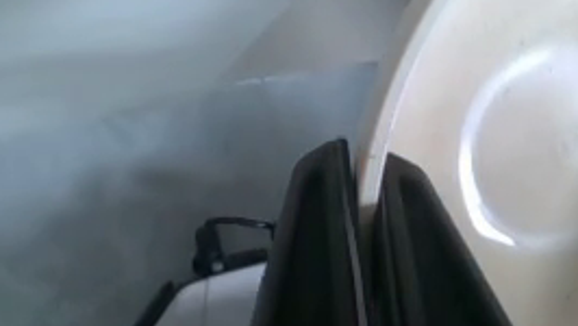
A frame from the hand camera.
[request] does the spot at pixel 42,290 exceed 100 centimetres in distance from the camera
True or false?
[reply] False.
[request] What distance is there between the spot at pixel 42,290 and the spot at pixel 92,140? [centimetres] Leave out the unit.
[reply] 18.1
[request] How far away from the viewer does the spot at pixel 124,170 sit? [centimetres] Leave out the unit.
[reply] 84.4
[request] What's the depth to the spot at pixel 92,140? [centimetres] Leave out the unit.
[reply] 83.2
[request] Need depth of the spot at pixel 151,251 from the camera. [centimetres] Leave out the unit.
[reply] 85.1
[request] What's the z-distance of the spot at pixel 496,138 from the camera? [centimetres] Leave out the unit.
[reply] 15.7
